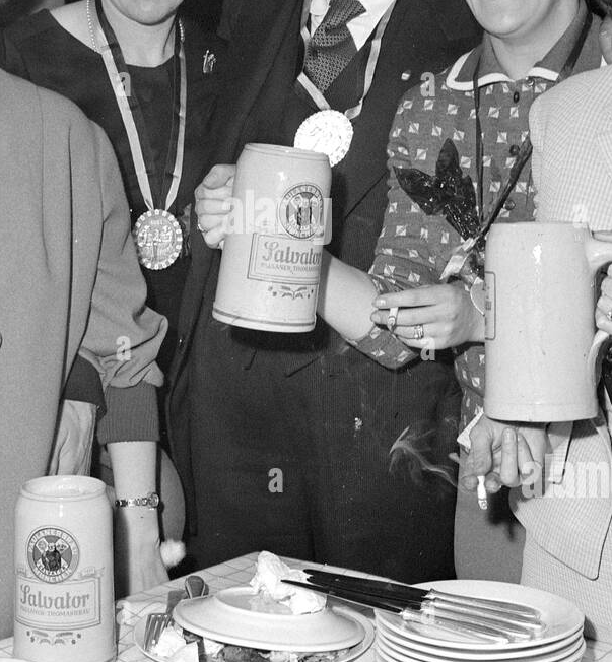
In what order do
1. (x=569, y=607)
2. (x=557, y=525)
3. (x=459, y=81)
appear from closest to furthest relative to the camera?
(x=569, y=607), (x=557, y=525), (x=459, y=81)

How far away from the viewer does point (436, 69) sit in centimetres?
251

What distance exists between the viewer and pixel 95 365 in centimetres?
223

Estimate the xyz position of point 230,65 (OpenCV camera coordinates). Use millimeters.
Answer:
(-139, -490, 2607)

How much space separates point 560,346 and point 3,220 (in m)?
0.87

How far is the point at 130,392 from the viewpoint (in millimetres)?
2267

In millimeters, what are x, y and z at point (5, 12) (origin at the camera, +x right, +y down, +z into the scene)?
(-506, -536, 2368)

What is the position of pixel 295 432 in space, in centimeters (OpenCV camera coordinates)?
(-2, 18, 260)

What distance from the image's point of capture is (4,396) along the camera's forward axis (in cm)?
206

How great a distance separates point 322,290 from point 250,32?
25.8 inches

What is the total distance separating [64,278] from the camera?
2125 mm

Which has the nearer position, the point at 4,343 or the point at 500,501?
the point at 4,343

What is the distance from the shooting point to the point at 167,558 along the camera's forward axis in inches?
94.0

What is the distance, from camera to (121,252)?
223 cm

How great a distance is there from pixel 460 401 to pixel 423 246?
0.37 meters

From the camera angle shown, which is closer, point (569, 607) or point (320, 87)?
point (569, 607)

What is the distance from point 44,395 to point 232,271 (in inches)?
15.7

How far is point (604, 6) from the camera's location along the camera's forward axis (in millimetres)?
2311

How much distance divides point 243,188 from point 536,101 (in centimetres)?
55

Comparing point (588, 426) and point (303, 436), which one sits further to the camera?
point (303, 436)

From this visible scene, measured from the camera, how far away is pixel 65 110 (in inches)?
85.2

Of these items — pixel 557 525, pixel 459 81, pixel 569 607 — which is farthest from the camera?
pixel 459 81

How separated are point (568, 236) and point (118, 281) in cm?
87
